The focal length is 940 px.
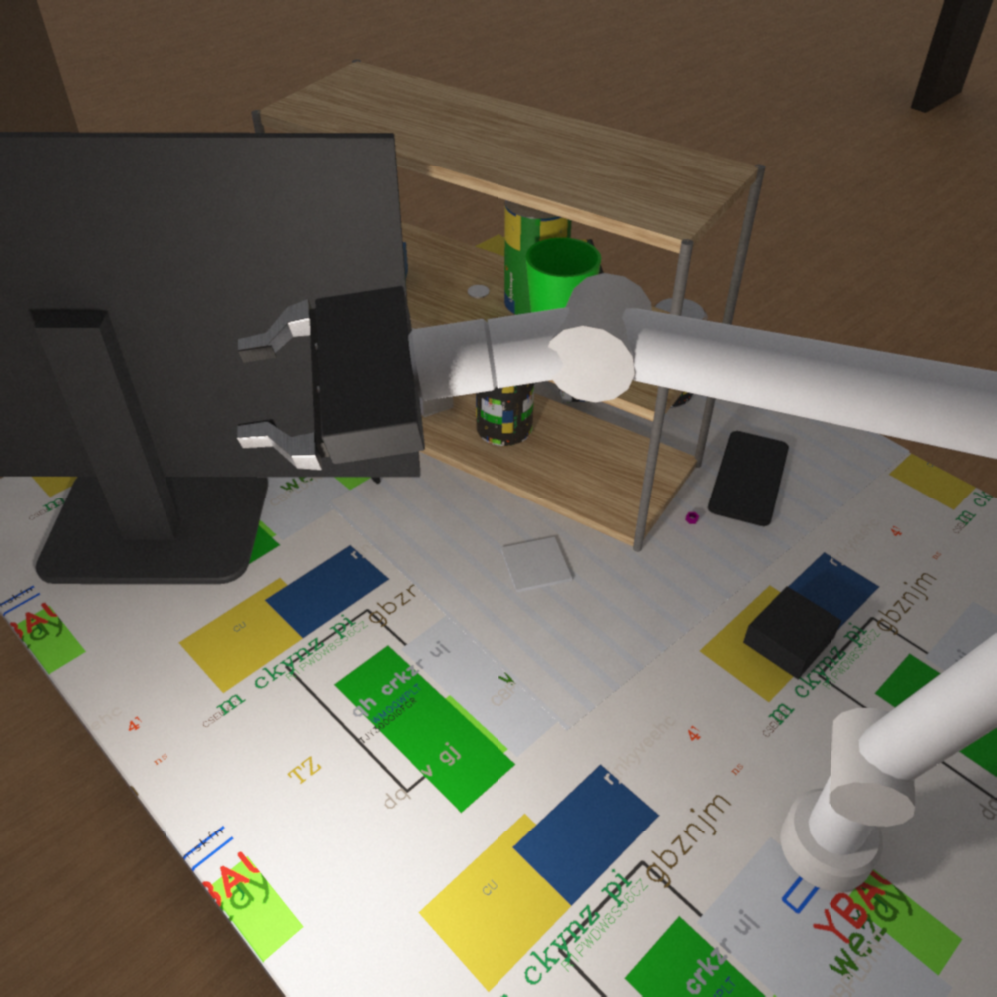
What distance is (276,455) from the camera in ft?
3.095

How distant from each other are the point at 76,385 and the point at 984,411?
28.87 inches

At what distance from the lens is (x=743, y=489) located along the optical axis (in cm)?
105.3

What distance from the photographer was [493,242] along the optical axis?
144.7 cm

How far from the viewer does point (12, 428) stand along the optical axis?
0.918m

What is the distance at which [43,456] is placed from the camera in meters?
0.944

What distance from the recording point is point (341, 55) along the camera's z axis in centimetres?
372.8

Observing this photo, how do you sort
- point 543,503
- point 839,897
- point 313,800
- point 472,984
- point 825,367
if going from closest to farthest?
point 825,367 → point 472,984 → point 839,897 → point 313,800 → point 543,503

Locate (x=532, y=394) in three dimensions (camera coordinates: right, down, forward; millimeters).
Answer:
(39, -119, 1064)

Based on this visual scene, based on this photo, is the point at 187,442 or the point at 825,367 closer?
the point at 825,367

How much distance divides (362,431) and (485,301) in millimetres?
474

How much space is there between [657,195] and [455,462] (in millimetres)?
404

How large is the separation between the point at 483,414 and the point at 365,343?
19.07 inches

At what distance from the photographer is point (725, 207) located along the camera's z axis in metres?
0.794

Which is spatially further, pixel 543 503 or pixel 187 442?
pixel 543 503

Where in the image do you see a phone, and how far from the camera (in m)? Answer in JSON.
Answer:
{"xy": [749, 479], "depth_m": 1.065}

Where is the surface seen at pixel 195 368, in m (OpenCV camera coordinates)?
(-0.280, -0.120, 0.866)

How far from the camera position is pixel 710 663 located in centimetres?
89.7
